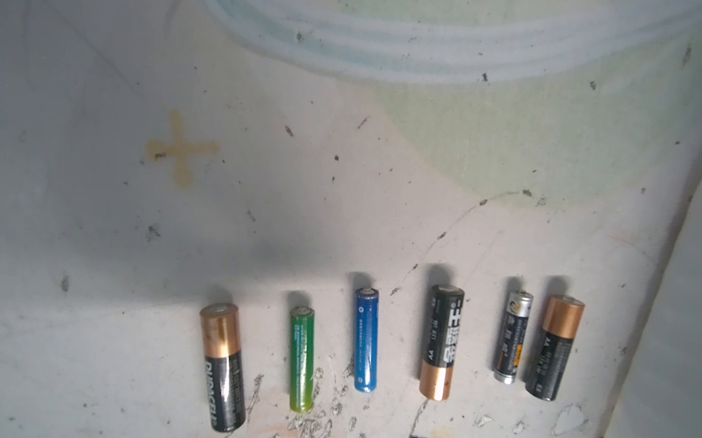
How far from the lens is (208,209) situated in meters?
0.124

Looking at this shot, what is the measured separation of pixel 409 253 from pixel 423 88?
0.203 ft

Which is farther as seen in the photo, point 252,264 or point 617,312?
point 617,312

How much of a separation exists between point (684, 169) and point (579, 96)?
0.069m

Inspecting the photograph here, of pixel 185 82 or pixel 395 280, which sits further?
pixel 395 280

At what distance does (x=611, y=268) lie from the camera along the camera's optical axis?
16.0cm

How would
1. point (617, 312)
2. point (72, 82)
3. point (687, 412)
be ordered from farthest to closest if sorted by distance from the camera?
1. point (617, 312)
2. point (687, 412)
3. point (72, 82)

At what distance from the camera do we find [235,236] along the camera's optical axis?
0.416 ft

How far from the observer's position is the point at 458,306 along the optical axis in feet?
0.437

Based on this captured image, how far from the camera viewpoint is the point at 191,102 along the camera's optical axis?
0.118 meters

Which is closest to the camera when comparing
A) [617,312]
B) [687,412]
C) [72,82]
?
[72,82]

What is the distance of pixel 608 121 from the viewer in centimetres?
14.7

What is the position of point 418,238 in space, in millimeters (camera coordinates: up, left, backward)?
(-9, -29, -140)

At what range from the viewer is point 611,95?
0.146m

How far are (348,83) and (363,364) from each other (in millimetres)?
106

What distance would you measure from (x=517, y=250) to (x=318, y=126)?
104 millimetres

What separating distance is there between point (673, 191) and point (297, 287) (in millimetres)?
186

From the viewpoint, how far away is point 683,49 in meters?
0.148

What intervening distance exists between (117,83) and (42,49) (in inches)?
0.85

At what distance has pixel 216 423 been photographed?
12.2cm

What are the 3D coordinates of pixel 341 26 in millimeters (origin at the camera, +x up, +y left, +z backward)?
(63, 3, -124)

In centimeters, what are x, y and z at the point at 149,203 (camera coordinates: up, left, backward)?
(0.4, 7.4, -12.0)

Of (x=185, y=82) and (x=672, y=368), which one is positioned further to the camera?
(x=672, y=368)
